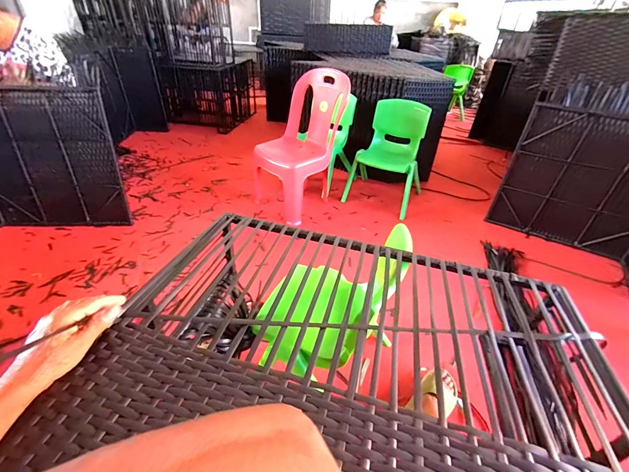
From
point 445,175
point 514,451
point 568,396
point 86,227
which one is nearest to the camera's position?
point 514,451

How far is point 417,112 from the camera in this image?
1549mm

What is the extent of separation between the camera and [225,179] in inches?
76.88

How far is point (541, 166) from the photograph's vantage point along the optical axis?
141.9cm

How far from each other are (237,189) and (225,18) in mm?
1515

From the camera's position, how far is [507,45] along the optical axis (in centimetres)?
224.9

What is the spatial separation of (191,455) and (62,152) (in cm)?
165.9

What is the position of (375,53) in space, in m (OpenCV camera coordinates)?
(0.472, -1.406, 2.379)

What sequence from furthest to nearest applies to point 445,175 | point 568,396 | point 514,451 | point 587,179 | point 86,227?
point 445,175 → point 86,227 → point 587,179 → point 568,396 → point 514,451

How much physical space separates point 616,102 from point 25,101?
7.694ft

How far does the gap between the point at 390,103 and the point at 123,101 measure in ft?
6.624

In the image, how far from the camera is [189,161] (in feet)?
6.902

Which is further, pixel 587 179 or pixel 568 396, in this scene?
pixel 587 179

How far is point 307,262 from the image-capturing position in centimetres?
104.2

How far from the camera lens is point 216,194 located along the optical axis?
1.787 meters

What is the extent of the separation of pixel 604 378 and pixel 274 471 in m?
0.506

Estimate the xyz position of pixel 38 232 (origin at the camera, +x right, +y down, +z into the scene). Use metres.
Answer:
(-1.298, -0.016, 1.447)

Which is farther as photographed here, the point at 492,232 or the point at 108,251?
the point at 492,232

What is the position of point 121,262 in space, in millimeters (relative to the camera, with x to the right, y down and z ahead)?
(-815, 114, 1300)

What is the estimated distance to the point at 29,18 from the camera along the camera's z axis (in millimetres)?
1932

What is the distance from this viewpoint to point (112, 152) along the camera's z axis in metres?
1.357

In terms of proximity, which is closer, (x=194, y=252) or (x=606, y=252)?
(x=194, y=252)

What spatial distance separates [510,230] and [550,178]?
0.981 ft
